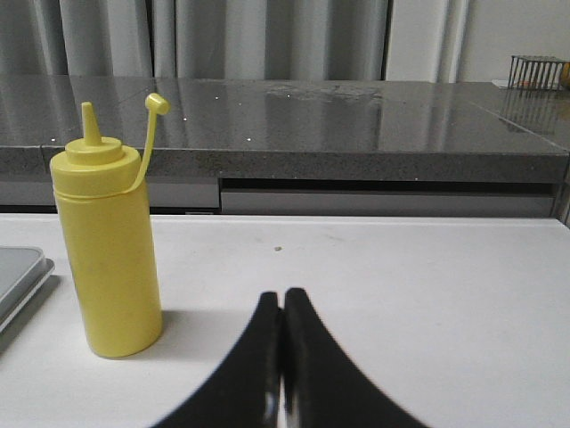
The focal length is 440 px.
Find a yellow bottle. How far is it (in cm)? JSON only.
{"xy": [100, 186], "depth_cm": 30.1}
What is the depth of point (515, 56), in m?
1.13
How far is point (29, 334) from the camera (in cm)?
38.5
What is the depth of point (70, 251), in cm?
32.6
